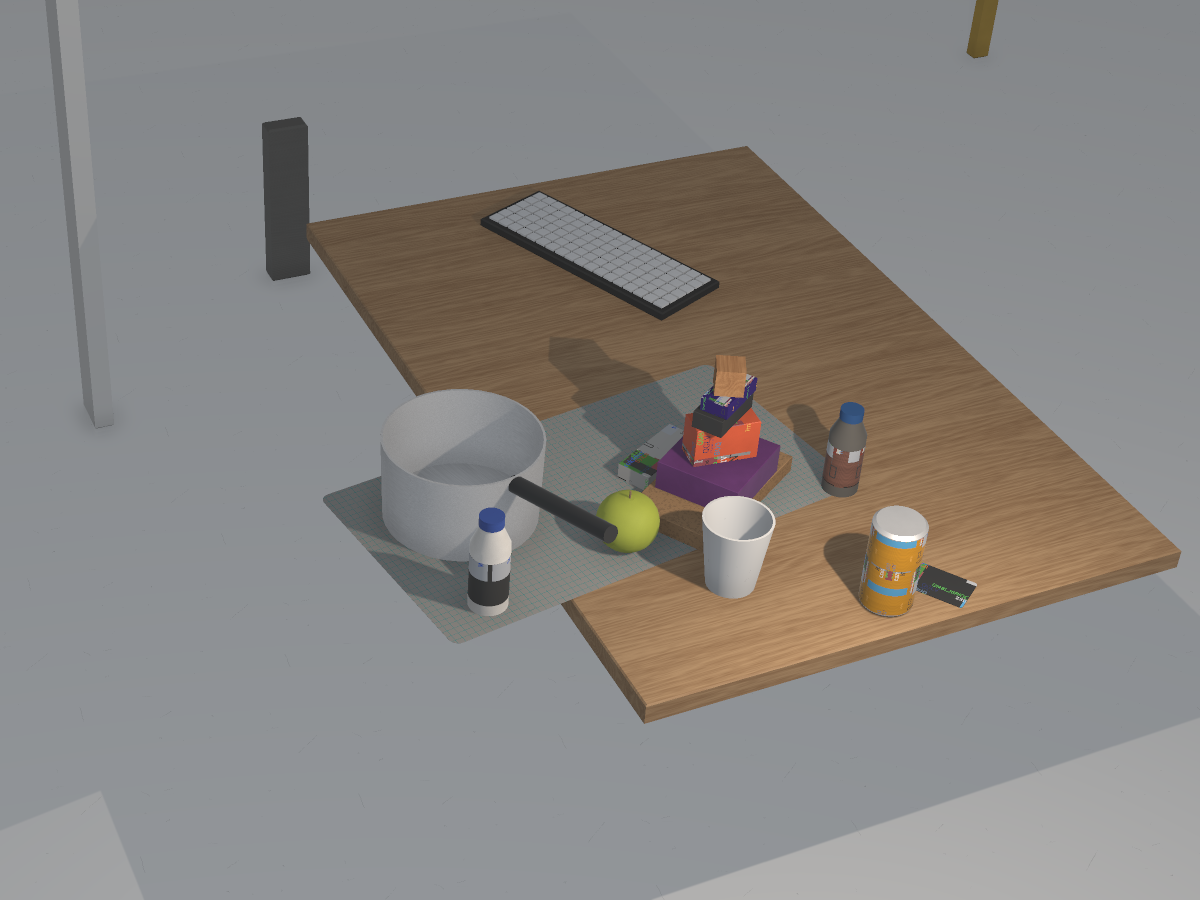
Operator: What distance separates the pot at [467, 455] from pixel [807, 489] in feet? Leave out the unit.
Robot: 1.4
Operator: How far away does the bottle at [845, 452] sit from the point where this was shot in feet? Leave out the unit.
Robot: 8.6
Operator: Let me check the distance from the bottle at [845, 452] to the cup at [735, 544]. I need it in feet. Leave out the unit.
Robot: 0.9
Operator: Give the 3D distance separating pixel [289, 1] and the can at [893, 560]. I need it in feet. Leave out the unit.
Robot: 11.5
